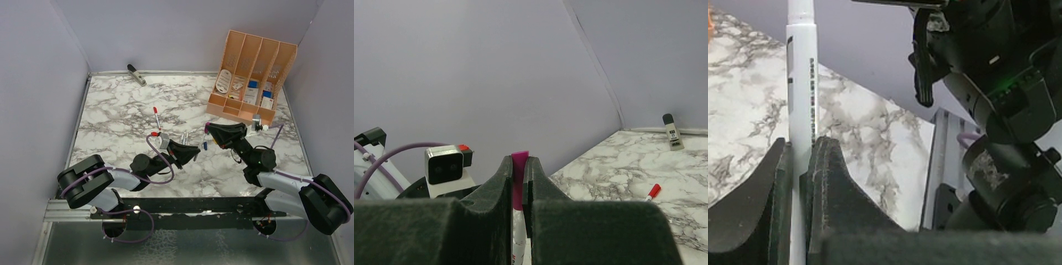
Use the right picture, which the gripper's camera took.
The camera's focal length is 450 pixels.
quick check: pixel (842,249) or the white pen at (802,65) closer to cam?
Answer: pixel (842,249)
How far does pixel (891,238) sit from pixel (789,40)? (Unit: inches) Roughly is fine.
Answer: 4 in
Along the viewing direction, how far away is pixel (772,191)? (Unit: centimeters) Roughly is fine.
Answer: 10 cm
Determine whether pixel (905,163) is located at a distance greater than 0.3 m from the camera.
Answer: yep
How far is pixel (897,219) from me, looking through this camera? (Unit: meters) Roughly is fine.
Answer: 0.49 m
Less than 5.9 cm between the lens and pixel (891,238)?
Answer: yep
